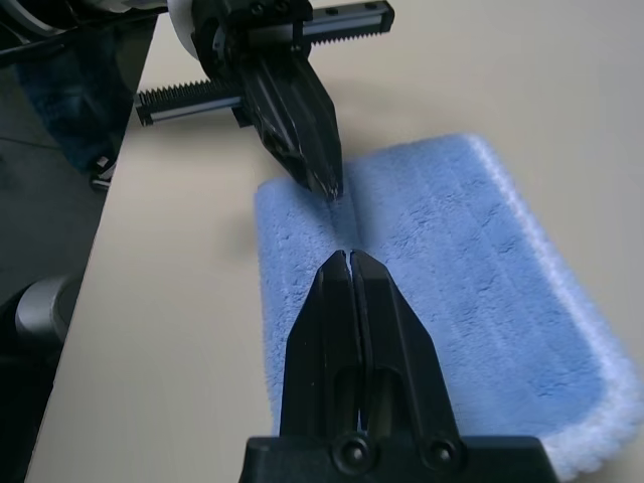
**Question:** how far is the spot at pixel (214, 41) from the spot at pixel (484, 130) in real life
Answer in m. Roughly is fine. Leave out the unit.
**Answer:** 0.17

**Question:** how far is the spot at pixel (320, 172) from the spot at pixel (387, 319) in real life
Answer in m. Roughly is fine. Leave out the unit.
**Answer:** 0.09

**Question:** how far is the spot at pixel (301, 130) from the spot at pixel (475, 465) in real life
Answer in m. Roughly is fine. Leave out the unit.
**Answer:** 0.14

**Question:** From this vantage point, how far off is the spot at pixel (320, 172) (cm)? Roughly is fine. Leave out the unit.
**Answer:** 17

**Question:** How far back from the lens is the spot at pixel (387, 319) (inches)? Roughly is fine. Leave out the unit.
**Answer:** 4

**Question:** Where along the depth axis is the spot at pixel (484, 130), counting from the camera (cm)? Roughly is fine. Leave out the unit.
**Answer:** 25

